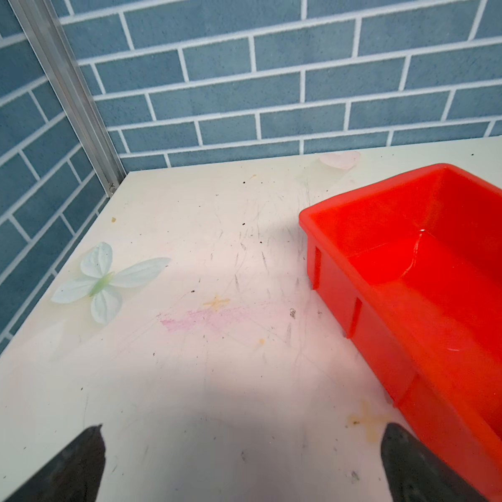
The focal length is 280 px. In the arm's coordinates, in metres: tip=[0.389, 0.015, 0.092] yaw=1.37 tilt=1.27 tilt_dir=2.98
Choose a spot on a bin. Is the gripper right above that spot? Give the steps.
Bin: pixel (370, 331)
Where the gripper would land: (259, 488)
Error right in the picture ≈ 0.074 m
Error up in the picture ≈ 0.064 m
Picture right, in the arm's axes = (cos(yaw), sin(yaw)) = (cos(1.37), sin(1.37)) = (0.199, 0.980)
Picture up, in the arm's axes = (-sin(yaw), cos(yaw)) = (-0.980, 0.199)
Move = error right × picture right + error up × picture up = 0.074 × (0.199, 0.980) + 0.064 × (-0.980, 0.199) = (-0.048, 0.085) m
New position = tip + move = (0.389, 0.015) + (-0.048, 0.085) = (0.341, 0.100) m
Length of the move = √((-0.048)² + 0.085²) = 0.098 m
Lined up (within 0.02 m)? 0.098 ≥ 0.02, so no
